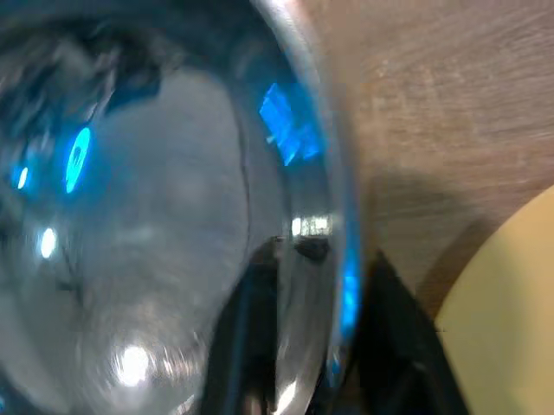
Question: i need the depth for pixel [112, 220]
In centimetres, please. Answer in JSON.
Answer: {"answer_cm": 12.8}

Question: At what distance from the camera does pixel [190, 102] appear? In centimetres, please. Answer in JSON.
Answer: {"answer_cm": 11.7}

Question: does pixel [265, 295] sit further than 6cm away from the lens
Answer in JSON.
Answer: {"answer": true}

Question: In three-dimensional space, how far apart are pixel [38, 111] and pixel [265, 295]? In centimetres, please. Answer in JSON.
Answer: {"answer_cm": 11.8}

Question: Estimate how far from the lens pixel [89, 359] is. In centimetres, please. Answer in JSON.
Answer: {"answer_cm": 12.2}

